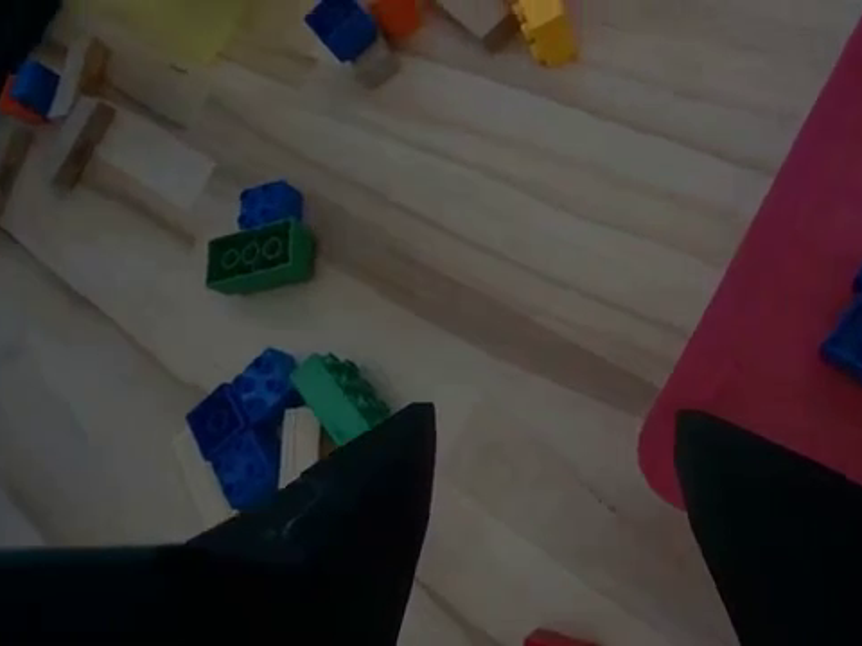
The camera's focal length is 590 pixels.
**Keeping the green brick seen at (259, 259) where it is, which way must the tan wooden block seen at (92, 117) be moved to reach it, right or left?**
right

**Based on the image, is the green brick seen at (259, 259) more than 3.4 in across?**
no

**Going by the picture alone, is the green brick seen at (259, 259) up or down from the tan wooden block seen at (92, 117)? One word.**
down

